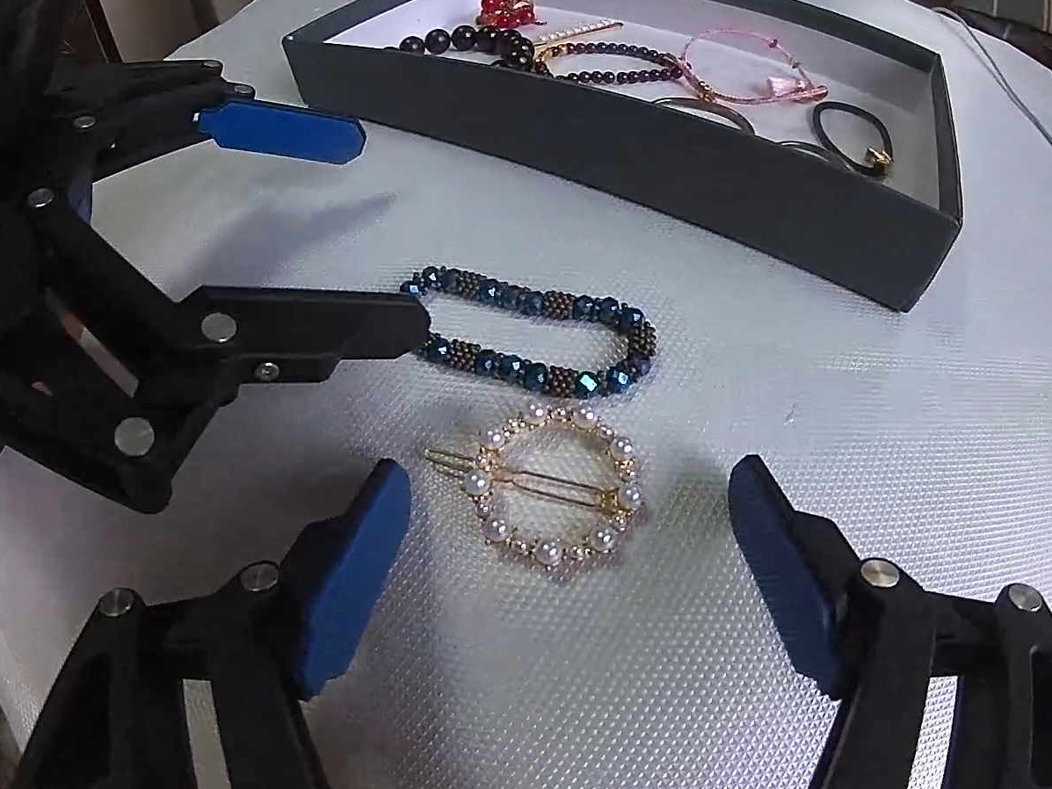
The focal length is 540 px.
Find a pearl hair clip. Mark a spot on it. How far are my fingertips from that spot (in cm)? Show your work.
Where the fingertips would meet: pixel (569, 482), depth ≈ 12.9 cm
Pearl hair clip: pixel (481, 472), depth ≈ 11.8 cm
Ahead = object depth − fingertip depth = 11.8 − 12.9 = -1.1 cm
Right of the fingertips ≈ -2.0 cm
Down from the fingertips ≈ -0.5 cm
Total distance = √(ahead² + right² + down²) = √((-1.1)² + (-2.0)² + (-0.5)²) = 2.3 cm
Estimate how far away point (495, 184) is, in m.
0.193
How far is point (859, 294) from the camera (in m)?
0.157
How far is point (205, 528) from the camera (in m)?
0.113
